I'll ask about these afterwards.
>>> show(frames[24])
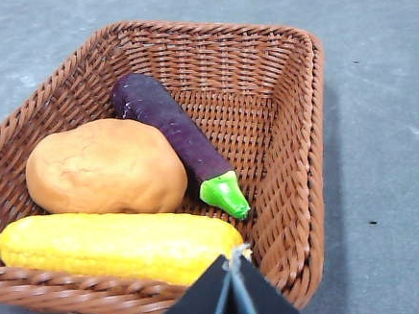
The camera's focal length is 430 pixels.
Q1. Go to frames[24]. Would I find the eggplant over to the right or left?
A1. Left.

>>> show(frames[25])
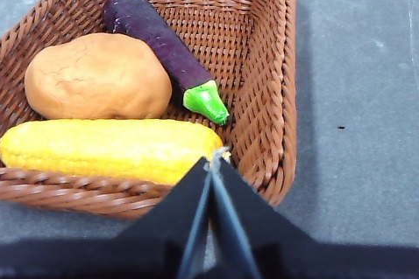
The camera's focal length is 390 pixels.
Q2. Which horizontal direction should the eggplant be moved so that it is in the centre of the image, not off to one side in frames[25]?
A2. Right.

